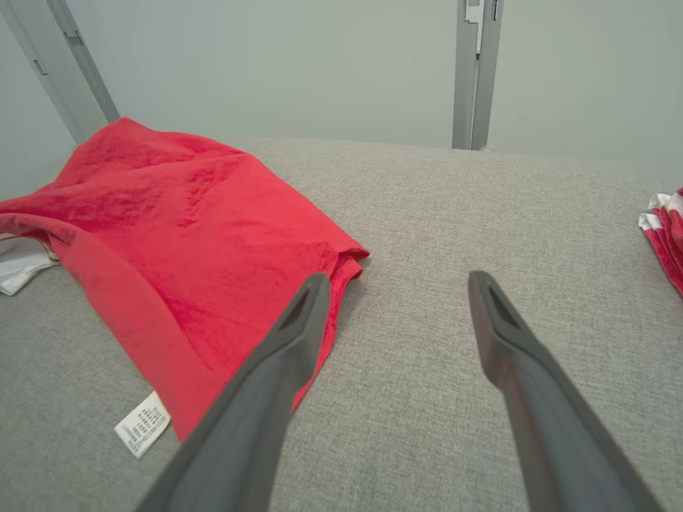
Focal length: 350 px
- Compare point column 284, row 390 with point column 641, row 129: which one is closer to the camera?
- Pretty sure it's point column 284, row 390.
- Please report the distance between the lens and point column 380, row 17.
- Around 63.4 cm.
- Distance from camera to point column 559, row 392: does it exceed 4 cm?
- Yes.
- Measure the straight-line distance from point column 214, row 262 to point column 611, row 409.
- Estimated: 25.8 cm.
